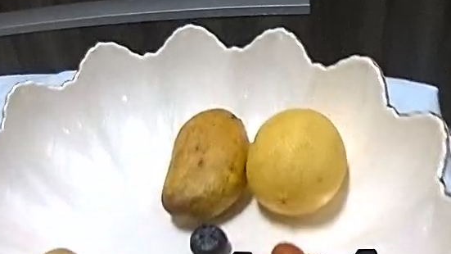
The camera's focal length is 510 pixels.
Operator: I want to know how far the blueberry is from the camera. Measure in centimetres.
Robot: Approx. 25.8 cm
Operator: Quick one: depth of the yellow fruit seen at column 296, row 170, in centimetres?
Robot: Approx. 25.5 cm
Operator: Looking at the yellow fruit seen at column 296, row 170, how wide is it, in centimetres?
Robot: Approx. 5.2 cm
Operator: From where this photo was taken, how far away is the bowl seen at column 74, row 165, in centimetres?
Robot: Approx. 30.1 cm
